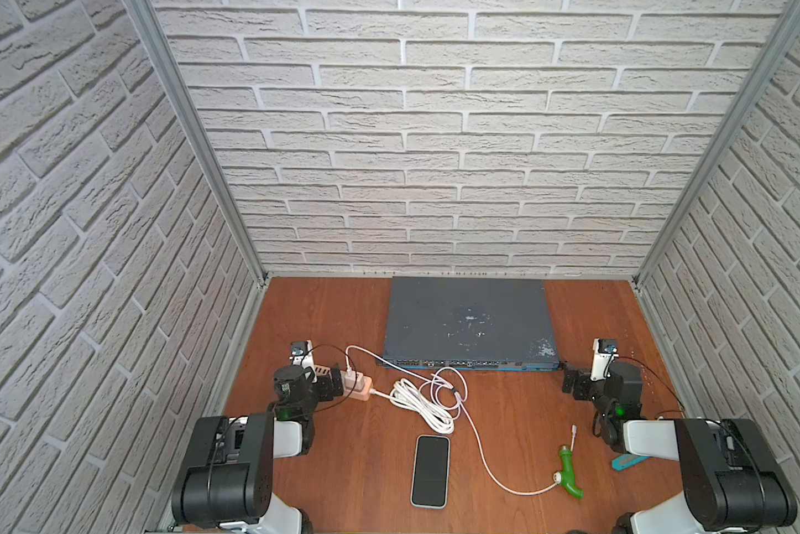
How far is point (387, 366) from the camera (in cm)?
99.5
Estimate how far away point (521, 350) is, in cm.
100.6
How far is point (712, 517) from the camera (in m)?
0.456
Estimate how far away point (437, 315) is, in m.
1.085
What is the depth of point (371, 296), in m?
1.187
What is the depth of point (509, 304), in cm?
111.4
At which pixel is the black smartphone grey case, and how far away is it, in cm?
(430, 486), 83.6 cm
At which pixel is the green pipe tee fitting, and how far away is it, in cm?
(568, 473), 84.7 cm
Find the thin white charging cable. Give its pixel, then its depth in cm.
(459, 406), 95.1 cm
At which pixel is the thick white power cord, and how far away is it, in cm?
(404, 393), 93.3 cm
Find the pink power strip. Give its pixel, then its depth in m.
(363, 394), 0.950 m
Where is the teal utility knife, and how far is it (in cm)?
(625, 461), 88.0 cm
